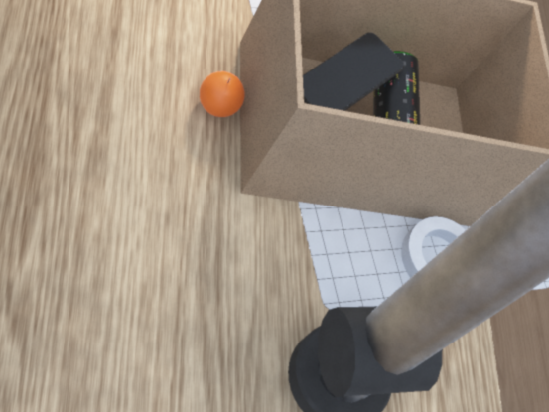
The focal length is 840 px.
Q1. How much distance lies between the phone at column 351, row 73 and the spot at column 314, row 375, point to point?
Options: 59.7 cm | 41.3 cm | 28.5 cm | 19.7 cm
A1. 41.3 cm

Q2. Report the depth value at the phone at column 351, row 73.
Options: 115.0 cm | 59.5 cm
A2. 115.0 cm

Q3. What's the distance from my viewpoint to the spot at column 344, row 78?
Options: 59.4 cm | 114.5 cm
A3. 114.5 cm

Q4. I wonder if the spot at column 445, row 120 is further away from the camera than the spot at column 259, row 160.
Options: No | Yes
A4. Yes

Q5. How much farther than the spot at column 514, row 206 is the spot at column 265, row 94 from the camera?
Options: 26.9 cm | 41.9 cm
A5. 41.9 cm

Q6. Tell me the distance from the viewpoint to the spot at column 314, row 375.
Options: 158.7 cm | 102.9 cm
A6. 102.9 cm

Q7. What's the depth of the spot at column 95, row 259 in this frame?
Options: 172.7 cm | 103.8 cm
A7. 103.8 cm

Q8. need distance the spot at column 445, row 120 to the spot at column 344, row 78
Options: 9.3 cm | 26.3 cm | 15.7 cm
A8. 26.3 cm

